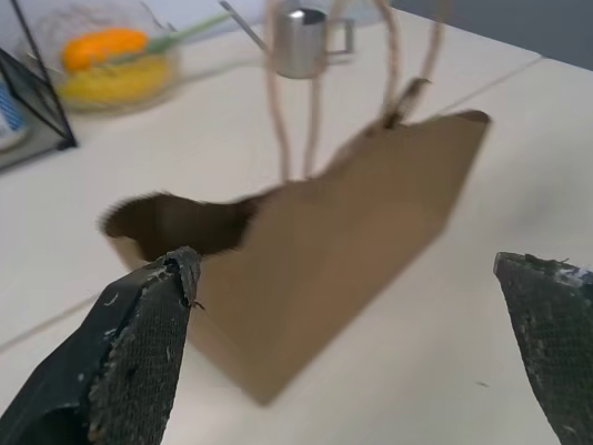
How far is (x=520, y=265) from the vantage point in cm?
9.0

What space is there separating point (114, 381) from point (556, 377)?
7.5 centimetres

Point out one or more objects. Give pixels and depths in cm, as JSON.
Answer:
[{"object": "small metal pitcher", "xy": [303, 37], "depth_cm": 56.1}]

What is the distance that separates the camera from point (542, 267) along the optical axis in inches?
3.29

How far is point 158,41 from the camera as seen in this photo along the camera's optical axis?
1.701 ft

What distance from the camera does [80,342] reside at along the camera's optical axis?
65 mm

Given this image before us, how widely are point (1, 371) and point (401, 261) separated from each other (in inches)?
11.07

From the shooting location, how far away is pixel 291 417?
0.25 metres

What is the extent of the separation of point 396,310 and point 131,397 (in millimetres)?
258

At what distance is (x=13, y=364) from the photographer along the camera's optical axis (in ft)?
0.95

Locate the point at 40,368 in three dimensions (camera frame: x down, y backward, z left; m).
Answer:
(0.021, -0.062, 0.036)

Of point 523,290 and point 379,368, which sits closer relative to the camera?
point 523,290

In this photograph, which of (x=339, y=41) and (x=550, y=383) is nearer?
(x=550, y=383)

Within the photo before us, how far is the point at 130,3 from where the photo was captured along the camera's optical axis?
2.035ft

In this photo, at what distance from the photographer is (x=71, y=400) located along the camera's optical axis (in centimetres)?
5.6

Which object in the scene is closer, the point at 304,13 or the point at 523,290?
the point at 523,290

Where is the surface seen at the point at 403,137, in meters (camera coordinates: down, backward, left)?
(-0.049, -0.248, -0.061)

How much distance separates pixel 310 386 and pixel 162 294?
0.21 meters
